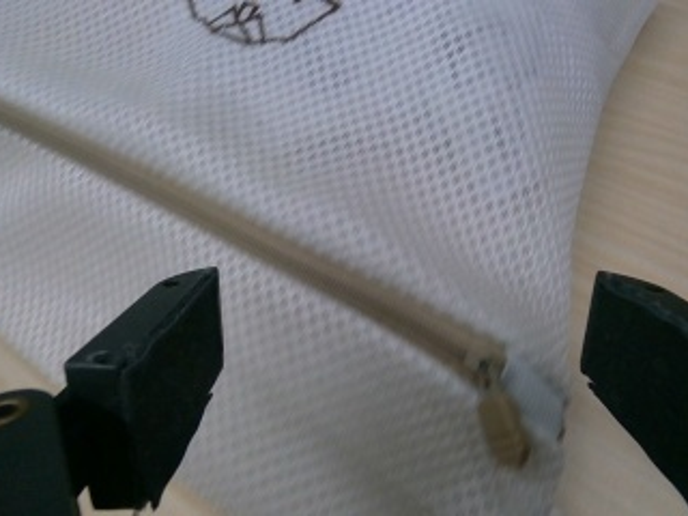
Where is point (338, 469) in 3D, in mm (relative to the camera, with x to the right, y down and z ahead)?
(-1, 54, 118)

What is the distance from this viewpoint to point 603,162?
20.4 centimetres

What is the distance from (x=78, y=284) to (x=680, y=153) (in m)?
0.256

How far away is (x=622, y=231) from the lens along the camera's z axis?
0.599 feet

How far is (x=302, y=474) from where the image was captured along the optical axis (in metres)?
0.120

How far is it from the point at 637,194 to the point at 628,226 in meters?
0.019

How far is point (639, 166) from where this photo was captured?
0.658ft

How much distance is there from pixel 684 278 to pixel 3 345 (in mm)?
249

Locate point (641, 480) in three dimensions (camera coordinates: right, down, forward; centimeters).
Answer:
(8.7, 6.5, 13.2)

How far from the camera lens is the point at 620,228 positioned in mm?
183

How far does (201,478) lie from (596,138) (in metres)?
0.212

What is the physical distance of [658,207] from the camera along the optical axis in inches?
7.38

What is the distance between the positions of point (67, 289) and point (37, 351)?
23 millimetres

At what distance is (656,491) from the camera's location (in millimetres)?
131

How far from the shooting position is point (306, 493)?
0.386 ft

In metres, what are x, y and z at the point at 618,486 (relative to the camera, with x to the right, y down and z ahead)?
(0.078, 0.066, 0.130)

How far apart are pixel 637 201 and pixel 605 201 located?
13 mm

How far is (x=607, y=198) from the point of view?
7.59 inches
